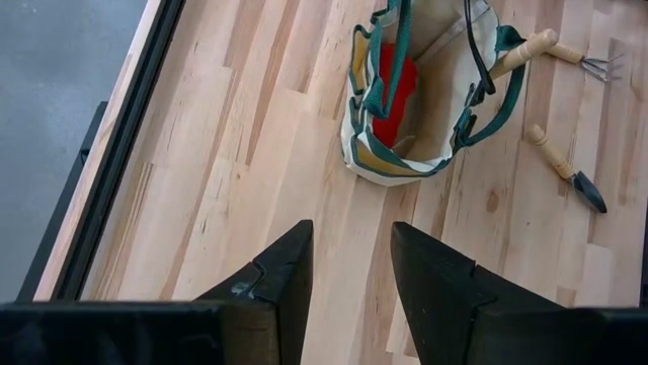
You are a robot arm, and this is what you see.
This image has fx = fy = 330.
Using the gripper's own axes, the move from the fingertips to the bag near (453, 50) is 0.134 m to the right, 0.073 m up and 0.308 m forward.
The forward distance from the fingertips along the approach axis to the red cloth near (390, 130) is 0.323 m.
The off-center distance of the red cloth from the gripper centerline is 0.071 m to the right.
